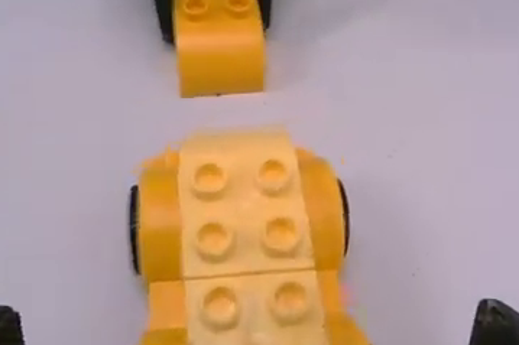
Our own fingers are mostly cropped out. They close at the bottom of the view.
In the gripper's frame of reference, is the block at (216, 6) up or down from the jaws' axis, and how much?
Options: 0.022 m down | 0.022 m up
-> 0.022 m up
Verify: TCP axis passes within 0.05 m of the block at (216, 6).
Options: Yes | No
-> Yes
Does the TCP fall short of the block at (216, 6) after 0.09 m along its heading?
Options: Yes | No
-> Yes
